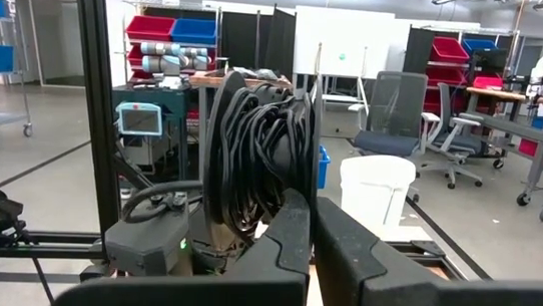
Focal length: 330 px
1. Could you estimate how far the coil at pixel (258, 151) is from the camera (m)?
roughly 0.119m
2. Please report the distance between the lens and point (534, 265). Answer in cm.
roughly 205.1cm
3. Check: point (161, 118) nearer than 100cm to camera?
no
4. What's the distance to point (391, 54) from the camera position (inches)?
roughly 183.6in
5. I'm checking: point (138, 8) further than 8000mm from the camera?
no
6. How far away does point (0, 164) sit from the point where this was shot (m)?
roughly 3.103m
